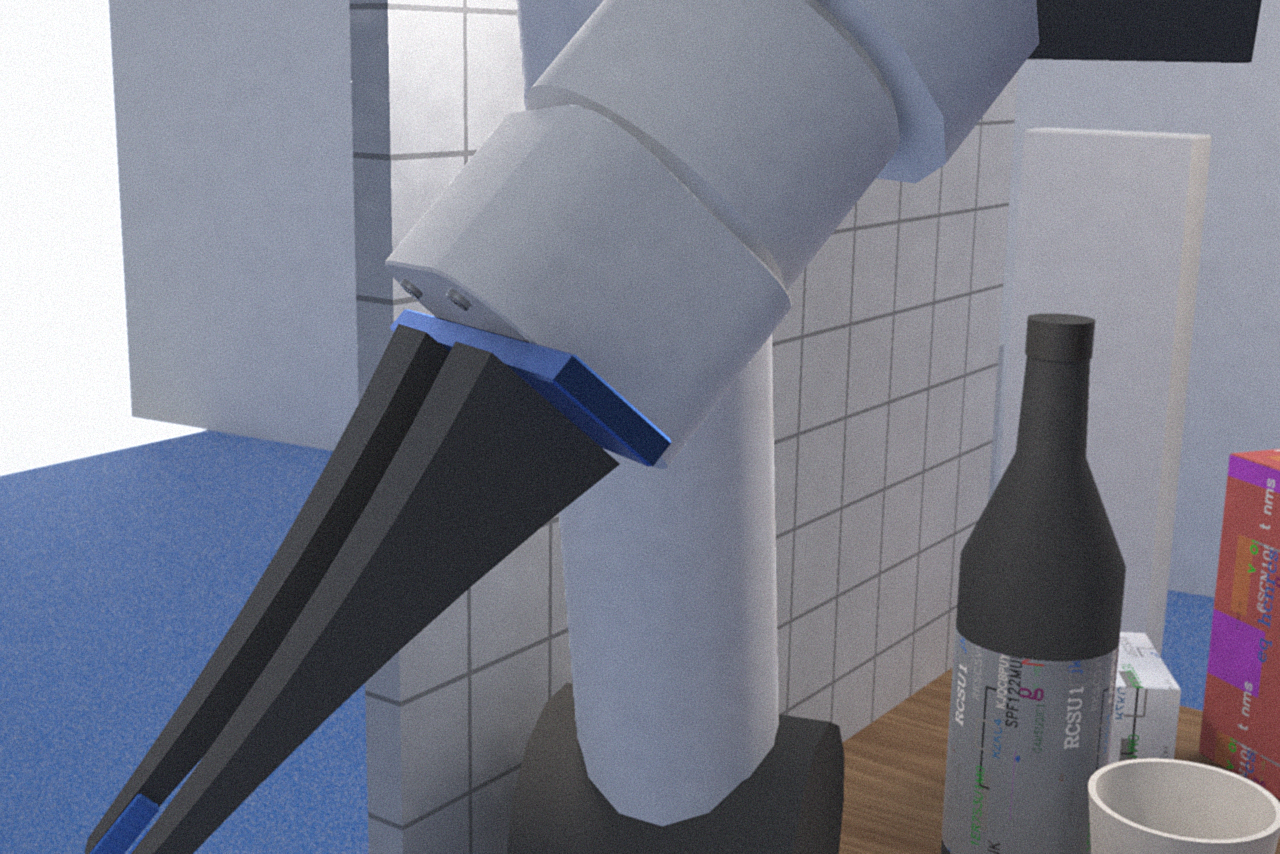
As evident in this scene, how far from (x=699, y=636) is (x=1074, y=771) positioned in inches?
9.59

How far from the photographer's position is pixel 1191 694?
3.40 m

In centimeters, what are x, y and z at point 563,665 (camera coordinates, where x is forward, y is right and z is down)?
(74.2, -3.5, 11.0)

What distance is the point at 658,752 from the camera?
2.029 ft

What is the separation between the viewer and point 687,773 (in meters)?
0.62

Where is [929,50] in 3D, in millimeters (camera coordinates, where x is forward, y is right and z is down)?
(294, 53, -69)

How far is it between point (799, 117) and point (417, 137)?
0.34m

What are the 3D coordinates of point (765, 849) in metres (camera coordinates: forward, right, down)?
(0.620, 0.049, 0.164)

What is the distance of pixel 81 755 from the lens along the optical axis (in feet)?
9.88

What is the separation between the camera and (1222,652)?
964 millimetres

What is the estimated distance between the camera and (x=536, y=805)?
65.0cm

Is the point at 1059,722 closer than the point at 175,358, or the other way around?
the point at 1059,722

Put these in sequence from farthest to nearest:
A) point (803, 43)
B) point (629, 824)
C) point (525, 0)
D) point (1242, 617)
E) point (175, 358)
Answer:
1. point (175, 358)
2. point (1242, 617)
3. point (629, 824)
4. point (525, 0)
5. point (803, 43)

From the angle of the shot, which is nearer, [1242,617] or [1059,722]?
[1059,722]

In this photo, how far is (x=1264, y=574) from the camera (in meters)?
0.93

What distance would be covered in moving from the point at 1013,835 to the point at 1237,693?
277 mm

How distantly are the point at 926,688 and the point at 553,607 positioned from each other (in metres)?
0.44

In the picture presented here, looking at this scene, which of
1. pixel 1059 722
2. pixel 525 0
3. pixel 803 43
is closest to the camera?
pixel 803 43

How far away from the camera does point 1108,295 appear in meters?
2.57

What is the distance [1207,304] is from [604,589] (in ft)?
11.81

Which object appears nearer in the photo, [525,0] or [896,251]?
[525,0]

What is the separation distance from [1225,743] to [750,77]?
2.611ft

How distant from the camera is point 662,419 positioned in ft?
0.96
